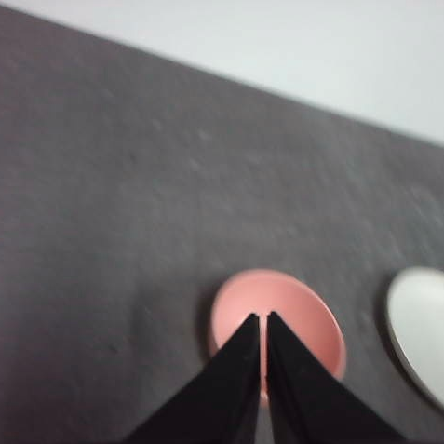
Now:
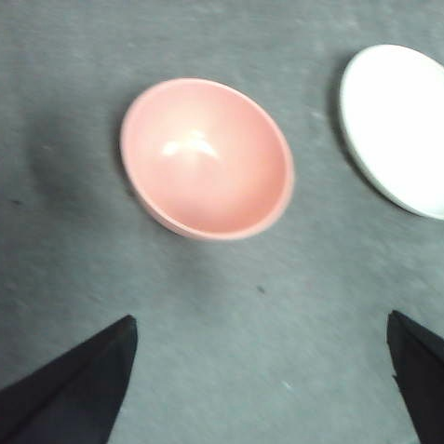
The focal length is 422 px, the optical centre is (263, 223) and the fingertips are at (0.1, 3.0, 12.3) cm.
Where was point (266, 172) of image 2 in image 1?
[323, 353]
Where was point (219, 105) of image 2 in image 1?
[290, 295]
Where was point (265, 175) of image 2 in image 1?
[322, 356]
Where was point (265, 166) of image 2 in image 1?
[323, 348]
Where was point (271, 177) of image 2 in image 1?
[326, 358]
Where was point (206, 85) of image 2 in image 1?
[282, 278]
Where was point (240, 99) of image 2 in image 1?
[308, 292]
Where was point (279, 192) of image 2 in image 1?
[332, 373]
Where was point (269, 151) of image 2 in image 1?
[327, 337]
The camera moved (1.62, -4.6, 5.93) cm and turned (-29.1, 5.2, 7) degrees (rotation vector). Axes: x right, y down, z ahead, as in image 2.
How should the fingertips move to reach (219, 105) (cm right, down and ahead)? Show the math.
In image 1: (290, 295)
Lens distortion: small
Without the rotation = (290, 295) rotated by (29.1, -5.2, -7) degrees = (246, 73)
Shift in y = 73 - 105 = -32 px
Pixels from centre = 73 - 223 = -150 px
Depth = (focal length · move down - pixels from centre · move ahead) / shift = (422 · (-4.6) - (-150) · 5.93) / (-32) = (-1941.2 - (-889.5)) / (-32) = -1051.7 / (-32) = 32.9 cm
Right of the camera = (x - centre x) · depth / focal length = (219 - 263) · 32.9 / 422 = -3.4 cm
Down from the camera = (y - centre y) · depth / focal length = (105 - 223) · 32.9 / 422 = -9.2 cm
From the fingertips = (right, down, depth) - fingertips = (-3.4, -9.2, 32.9) - (0.1, 3.0, 12.3) = (-3.5, -12.2, 20.6) cm
If I closed now, would that point be between the fingertips? no
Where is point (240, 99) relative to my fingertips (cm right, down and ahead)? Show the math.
In image 1: (308, 292)
Lens distortion: small
Without the rotation = (308, 292) rotated by (29.1, -5.2, -7) degrees = (265, 68)
Shift in y = 68 - 99 = -31 px
Pixels from centre = 68 - 223 = -155 px
Depth = (focal length · move down - pixels from centre · move ahead) / shift = (422 · (-4.6) - (-155) · 5.93) / (-31) = (-1941.2 - (-919.15)) / (-31) = -1022.05 / (-31) = 33.0 cm
Right of the camera = (x - centre x) · depth / focal length = (240 - 263) · 33.0 / 422 = -1.8 cm
Down from the camera = (y - centre y) · depth / focal length = (99 - 223) · 33.0 / 422 = -9.7 cm
From the fingertips = (right, down, depth) - fingertips = (-1.8, -9.7, 33.0) - (0.1, 3.0, 12.3) = (-1.9, -12.7, 20.7) cm
If I closed now, would that point be between the fingertips? no
